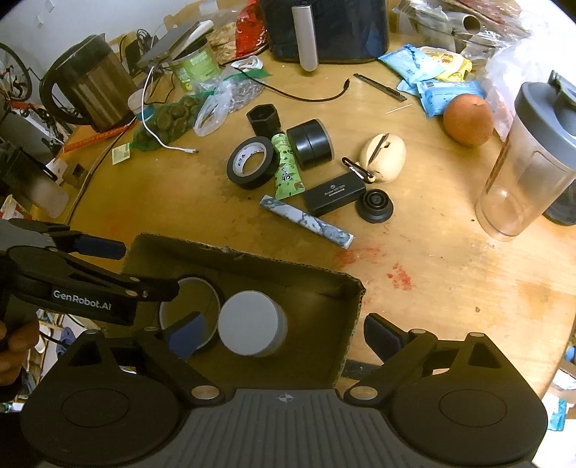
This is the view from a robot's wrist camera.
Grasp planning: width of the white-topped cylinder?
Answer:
It's about 5.9 centimeters across.
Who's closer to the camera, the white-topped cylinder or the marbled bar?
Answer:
It's the white-topped cylinder.
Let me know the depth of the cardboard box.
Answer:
About 19.8 centimeters.
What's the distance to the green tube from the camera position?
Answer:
The camera is 31.4 centimeters from the green tube.
